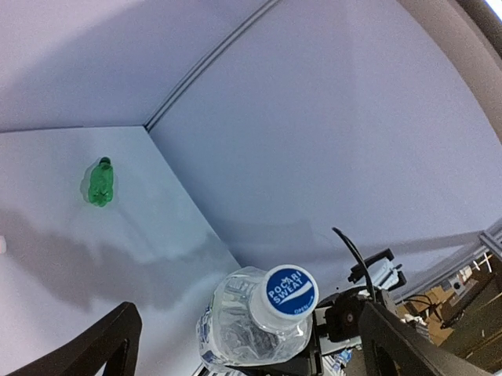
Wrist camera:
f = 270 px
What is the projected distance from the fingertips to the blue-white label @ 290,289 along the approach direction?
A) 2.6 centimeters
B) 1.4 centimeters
A
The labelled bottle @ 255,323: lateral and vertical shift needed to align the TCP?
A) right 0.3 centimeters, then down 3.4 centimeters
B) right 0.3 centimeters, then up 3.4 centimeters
A
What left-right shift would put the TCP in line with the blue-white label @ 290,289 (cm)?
Right 1.9 centimeters
